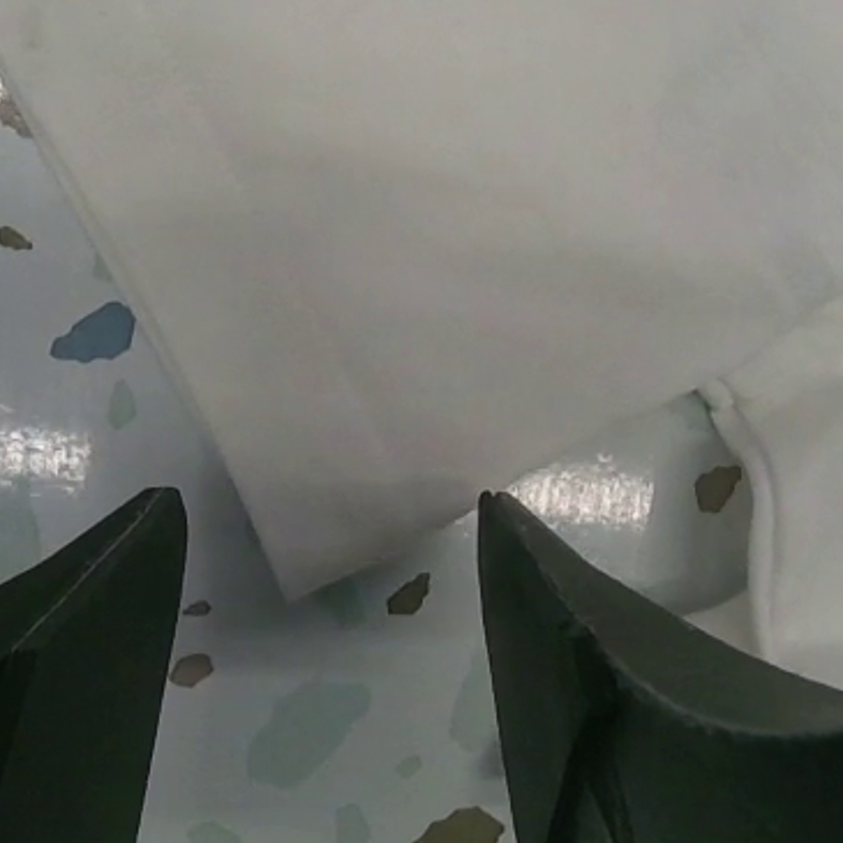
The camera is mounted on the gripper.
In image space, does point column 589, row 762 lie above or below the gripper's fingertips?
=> below
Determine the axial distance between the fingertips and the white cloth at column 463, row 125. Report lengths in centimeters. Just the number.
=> 5.8
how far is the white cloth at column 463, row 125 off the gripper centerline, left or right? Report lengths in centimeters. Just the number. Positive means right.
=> 2.4
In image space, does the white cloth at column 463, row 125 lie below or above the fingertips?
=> above
